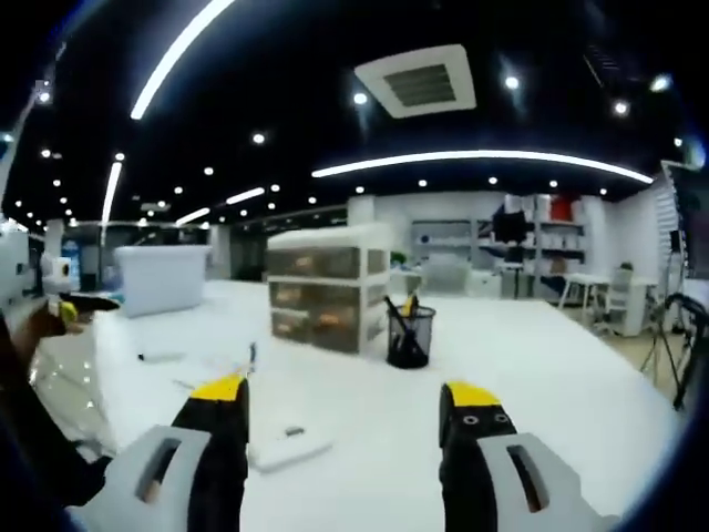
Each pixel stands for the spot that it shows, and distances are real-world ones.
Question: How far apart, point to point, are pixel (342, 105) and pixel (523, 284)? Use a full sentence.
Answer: The actual distance between pixel (342, 105) and pixel (523, 284) is close to 455.3 cm.

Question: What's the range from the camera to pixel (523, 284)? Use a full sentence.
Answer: From where the picture was taken, pixel (523, 284) is about 384.5 cm away.

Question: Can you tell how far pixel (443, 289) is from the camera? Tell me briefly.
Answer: The range from the camera to pixel (443, 289) is 197.1 cm.

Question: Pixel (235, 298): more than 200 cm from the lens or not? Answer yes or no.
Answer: no

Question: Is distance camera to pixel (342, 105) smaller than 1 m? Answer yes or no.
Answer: no

